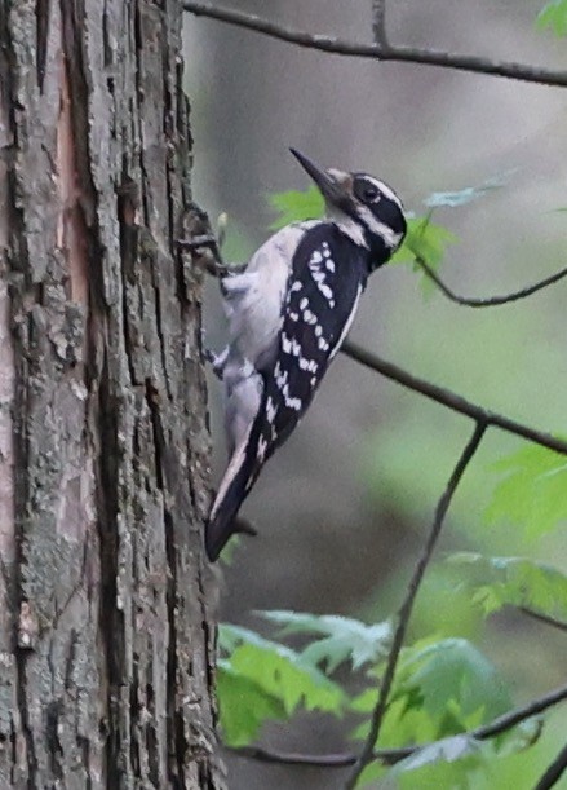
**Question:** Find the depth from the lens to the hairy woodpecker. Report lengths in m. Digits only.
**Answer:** 0.989

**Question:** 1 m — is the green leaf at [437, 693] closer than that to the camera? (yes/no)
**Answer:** Yes.

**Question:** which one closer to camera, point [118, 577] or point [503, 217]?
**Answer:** point [118, 577]

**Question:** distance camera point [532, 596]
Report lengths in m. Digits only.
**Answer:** 0.868

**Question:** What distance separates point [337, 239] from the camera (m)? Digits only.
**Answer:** 1.058

